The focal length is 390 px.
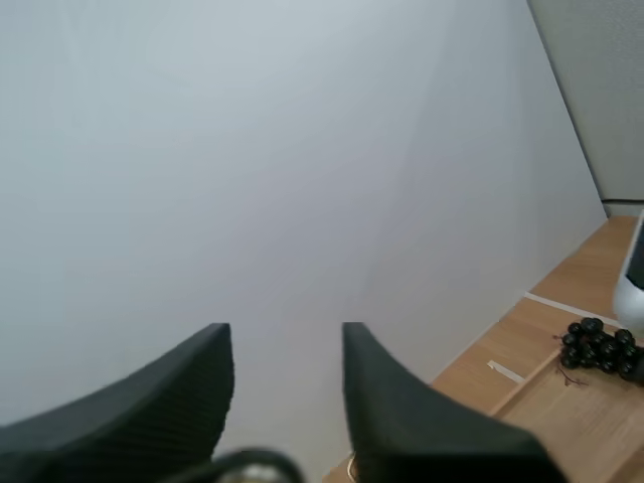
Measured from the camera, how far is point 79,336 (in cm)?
49.8

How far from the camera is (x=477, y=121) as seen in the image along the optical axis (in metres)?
0.66

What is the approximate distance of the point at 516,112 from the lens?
2.249 ft

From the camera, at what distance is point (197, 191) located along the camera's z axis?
1.706 ft

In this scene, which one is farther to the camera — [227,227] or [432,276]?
[432,276]

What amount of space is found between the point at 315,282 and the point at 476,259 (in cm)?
30.6

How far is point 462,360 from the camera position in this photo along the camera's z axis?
27.84 inches

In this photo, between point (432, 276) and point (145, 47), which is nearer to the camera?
point (145, 47)

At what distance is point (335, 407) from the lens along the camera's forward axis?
25.48 inches

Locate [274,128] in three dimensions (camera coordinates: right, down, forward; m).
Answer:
(-0.076, -0.154, 0.543)

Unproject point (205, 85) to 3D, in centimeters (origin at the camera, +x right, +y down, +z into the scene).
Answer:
(-16.1, -20.1, 50.6)

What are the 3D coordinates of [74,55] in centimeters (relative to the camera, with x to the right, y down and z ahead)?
(-30.1, -21.7, 45.8)

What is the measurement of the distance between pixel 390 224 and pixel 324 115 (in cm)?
20.0

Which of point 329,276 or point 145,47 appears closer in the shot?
point 145,47

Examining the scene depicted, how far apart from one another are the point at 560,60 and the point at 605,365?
1.739ft

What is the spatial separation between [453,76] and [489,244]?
0.30 meters

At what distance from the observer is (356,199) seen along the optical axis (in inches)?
23.69

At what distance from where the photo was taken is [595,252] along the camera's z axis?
74.9cm

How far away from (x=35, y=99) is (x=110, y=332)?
0.30 metres

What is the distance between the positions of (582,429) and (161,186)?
2.043 ft

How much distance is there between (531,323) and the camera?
69.2 centimetres
